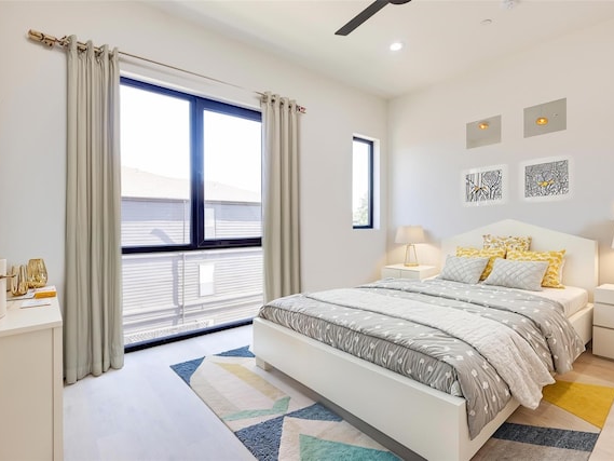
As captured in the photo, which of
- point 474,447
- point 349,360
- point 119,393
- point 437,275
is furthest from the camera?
point 437,275

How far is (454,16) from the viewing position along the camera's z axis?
2932mm

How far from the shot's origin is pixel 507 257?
11.1 ft

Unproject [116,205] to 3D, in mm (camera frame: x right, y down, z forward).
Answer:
(-1484, -193, 2625)

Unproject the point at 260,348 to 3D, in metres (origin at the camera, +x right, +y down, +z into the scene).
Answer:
(-0.35, 0.89, 2.56)

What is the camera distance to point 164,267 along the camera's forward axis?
11.4 ft

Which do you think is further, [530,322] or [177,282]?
[177,282]

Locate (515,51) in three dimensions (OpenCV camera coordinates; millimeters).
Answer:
(2212, -1903, 3585)

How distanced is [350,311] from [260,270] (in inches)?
83.1

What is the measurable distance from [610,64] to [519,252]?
186cm

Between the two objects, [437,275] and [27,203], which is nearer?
[27,203]

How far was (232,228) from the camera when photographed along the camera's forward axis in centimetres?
367

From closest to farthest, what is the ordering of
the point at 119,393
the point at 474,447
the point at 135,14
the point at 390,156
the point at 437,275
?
the point at 474,447
the point at 119,393
the point at 135,14
the point at 437,275
the point at 390,156

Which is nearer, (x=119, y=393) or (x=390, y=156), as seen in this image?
(x=119, y=393)

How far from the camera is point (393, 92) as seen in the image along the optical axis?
4.66m

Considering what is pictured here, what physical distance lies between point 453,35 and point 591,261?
8.12 ft

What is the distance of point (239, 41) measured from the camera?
339cm

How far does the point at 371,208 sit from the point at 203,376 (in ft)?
10.9

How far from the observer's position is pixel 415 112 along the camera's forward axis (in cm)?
462

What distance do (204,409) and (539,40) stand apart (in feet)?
14.4

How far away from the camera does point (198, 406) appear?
2101mm

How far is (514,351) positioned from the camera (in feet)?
5.78

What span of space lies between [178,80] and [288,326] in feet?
7.79
